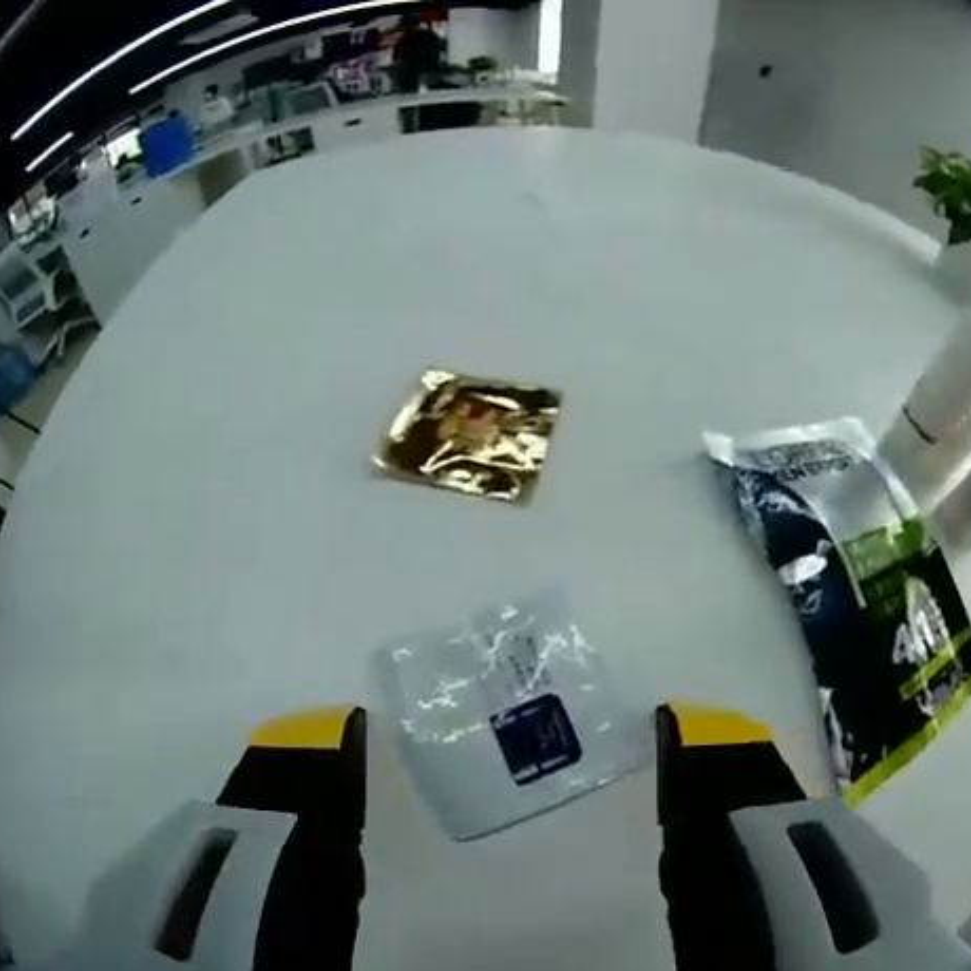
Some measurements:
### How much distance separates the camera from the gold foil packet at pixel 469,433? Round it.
18 centimeters

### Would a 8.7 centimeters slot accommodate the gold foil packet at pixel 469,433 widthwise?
yes

